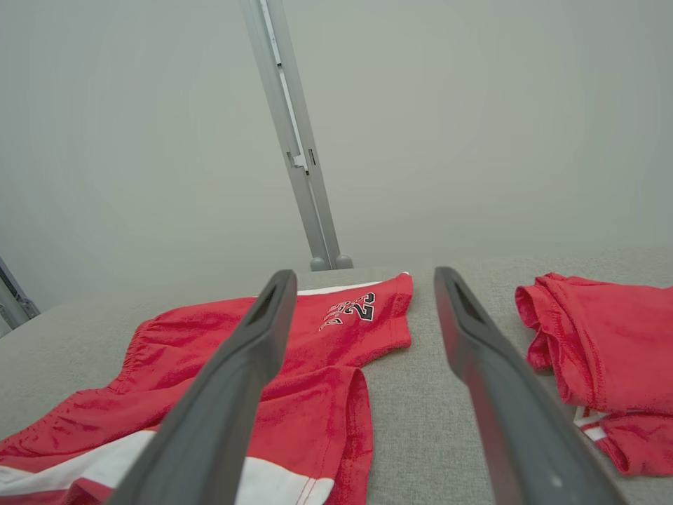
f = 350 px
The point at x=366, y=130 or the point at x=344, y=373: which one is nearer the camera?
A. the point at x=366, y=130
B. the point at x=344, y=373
B
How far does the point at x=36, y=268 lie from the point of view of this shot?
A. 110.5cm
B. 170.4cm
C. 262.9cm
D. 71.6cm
A
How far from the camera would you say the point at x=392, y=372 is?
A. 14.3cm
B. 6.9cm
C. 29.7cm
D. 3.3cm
C
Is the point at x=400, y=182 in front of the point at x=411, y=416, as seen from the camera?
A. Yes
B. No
B
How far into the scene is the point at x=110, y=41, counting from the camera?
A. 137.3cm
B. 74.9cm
B
